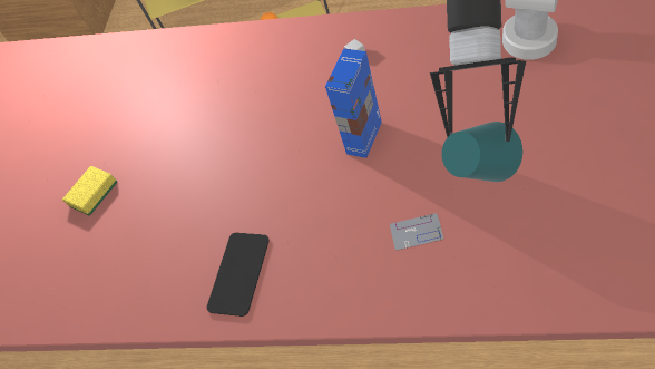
What's the depth to the box at pixel x=354, y=102?
Answer: 105.3 cm.
What's the range from the camera to the sponge at pixel x=89, y=191?
Answer: 122.8 cm.
How far does the camera sit from the card at pixel x=416, y=231?
Answer: 105.6 cm.
What's the camera's distance to the spot at pixel x=526, y=58?
Answer: 121.4 cm.
Not the pixel distance, the real one: how far is the sponge at pixel x=89, y=191 from the phone at pixel x=238, y=274?
Answer: 36.4 cm.
